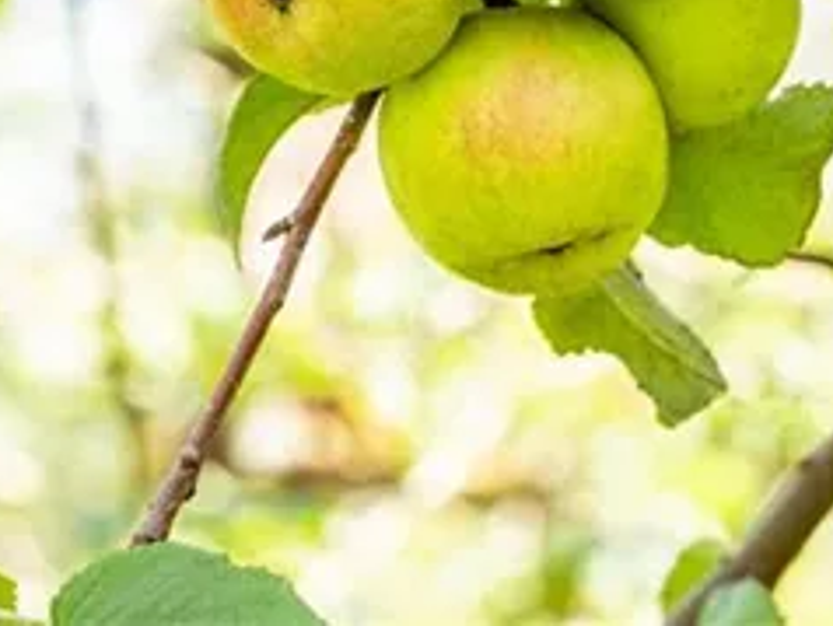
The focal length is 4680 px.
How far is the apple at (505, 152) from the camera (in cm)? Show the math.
Edge pixels: (377, 152), (669, 152)
True size: about 5.9 cm
Apparent size = 669 - 377 = 292 px
Depth = focal length * true size / apparent size = 4680 * 5.9 / 292 = 94.6 cm
